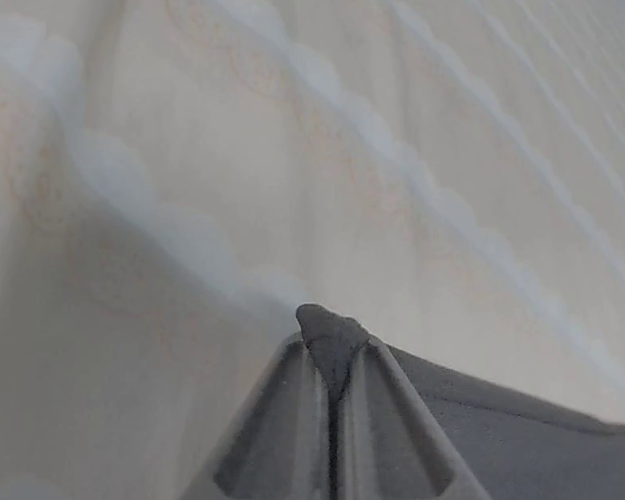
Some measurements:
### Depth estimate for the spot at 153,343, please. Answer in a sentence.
From the viewpoint of this photo, the spot at 153,343 is 4.1 in away.

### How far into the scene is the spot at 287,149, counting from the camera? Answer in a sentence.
Judging by eye, the spot at 287,149 is 5.3 in from the camera.

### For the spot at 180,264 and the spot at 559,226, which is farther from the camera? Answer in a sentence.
Checking the spot at 180,264 against the spot at 559,226, the farther from the camera turns out to be the spot at 559,226.

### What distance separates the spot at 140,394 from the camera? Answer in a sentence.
Seen from the camera, the spot at 140,394 lies at a depth of 4.0 in.

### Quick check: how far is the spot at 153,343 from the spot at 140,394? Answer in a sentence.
The straight-line distance between the spot at 153,343 and the spot at 140,394 is 0.5 in.

